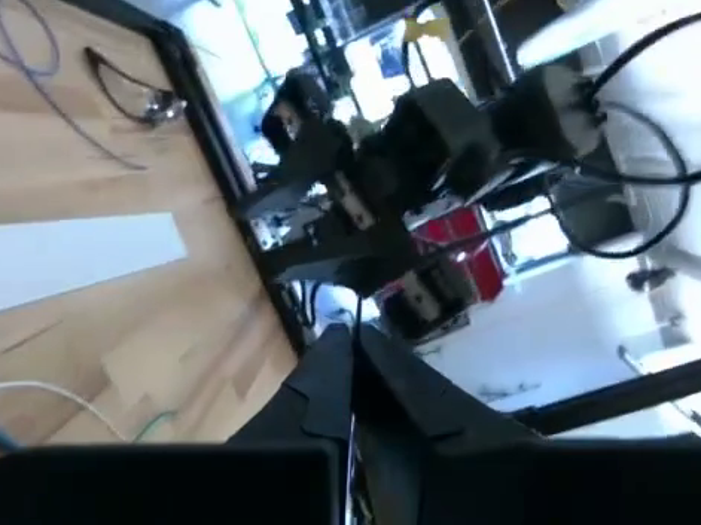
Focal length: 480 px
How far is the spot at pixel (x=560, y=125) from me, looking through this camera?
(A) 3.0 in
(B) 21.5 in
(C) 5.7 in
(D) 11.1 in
(D)
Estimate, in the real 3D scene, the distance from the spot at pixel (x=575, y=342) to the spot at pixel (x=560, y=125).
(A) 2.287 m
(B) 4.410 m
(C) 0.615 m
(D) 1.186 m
(B)
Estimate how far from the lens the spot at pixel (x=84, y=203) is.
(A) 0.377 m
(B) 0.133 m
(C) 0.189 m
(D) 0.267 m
(A)
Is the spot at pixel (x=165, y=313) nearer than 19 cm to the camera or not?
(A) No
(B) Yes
(A)
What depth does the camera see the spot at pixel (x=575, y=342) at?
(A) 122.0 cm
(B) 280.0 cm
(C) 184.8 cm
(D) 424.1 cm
(D)
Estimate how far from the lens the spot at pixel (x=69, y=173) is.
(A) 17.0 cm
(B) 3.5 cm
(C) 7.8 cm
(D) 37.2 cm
(D)
